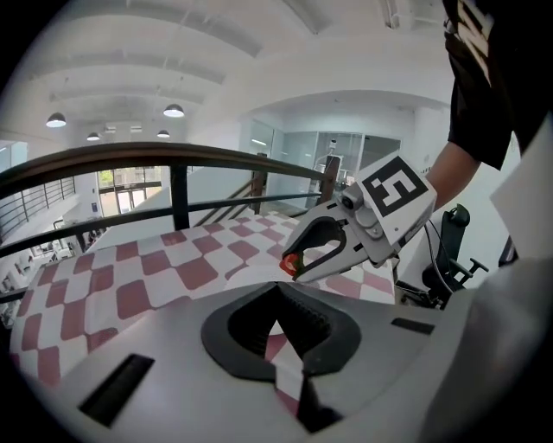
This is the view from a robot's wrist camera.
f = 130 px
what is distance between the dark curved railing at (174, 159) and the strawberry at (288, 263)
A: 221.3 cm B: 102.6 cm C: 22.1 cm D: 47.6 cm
D: 47.6 cm
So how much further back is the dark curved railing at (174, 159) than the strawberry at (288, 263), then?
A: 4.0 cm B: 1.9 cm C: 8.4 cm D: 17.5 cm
D: 17.5 cm
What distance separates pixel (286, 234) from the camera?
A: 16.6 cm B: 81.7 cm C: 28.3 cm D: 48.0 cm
D: 48.0 cm
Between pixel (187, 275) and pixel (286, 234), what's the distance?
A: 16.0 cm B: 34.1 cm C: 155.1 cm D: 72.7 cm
B: 34.1 cm
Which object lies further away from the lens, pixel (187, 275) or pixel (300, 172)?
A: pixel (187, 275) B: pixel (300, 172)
B: pixel (300, 172)
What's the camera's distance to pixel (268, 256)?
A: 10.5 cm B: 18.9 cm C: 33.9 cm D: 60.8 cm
C: 33.9 cm
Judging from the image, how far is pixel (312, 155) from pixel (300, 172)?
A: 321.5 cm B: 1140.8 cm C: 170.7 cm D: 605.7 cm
A: 321.5 cm
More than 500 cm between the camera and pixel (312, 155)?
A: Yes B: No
B: No
